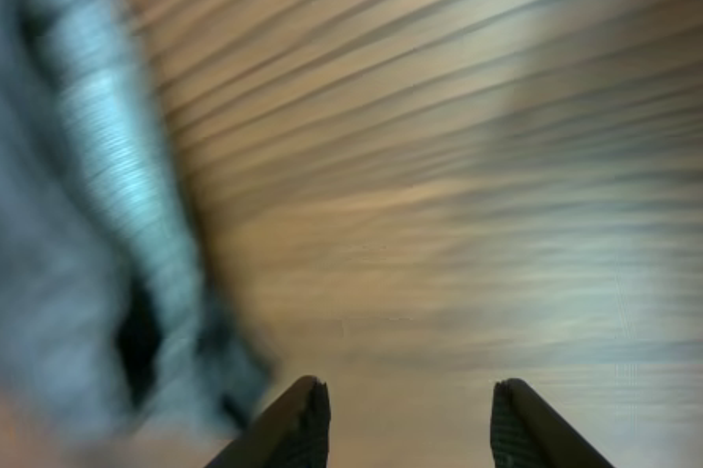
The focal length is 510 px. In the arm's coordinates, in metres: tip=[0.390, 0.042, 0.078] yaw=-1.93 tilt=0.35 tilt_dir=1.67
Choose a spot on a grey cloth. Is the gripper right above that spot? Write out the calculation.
Grey cloth: pixel (46, 216)
Going straight down, the gripper lands at: (494, 185)
Error right in the picture: about -0.204 m
Error up in the picture: about -0.049 m
Picture right, in the arm's axes = (cos(yaw), sin(yaw)) = (cos(-1.93), sin(-1.93)) = (-0.352, -0.936)
Picture up, in the arm's axes = (-sin(yaw), cos(yaw)) = (0.936, -0.352)
Move = error right * picture right + error up * picture up = -0.204 * (-0.352, -0.936) + (-0.049) * (0.936, -0.352) = (0.026, 0.208) m
Goal = tip + move = (0.390, 0.042) + (0.026, 0.208) = (0.416, 0.250) m
Distance to move = sqrt(0.026^2 + 0.208^2) = 0.210 m
Lined up (within 0.02 m)? 0.210 >= 0.02, so no
